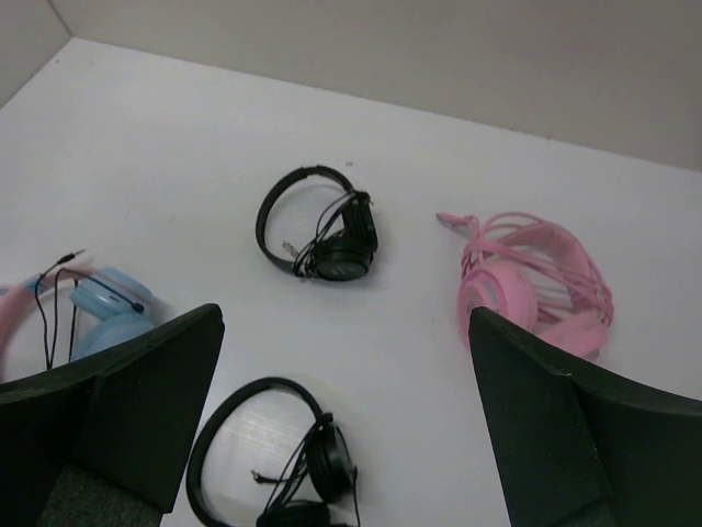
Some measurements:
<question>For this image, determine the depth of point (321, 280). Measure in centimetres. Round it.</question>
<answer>It's about 55 cm away.</answer>
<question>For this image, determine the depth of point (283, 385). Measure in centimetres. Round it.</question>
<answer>It's about 46 cm away.</answer>
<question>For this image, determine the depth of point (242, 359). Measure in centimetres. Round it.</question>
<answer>It's about 50 cm away.</answer>
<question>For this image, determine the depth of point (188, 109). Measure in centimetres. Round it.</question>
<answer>It's about 69 cm away.</answer>
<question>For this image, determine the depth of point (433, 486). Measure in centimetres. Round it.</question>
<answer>It's about 44 cm away.</answer>
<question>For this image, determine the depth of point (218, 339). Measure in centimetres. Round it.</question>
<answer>It's about 15 cm away.</answer>
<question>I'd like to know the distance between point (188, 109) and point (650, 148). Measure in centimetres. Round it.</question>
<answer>Around 72 cm.</answer>
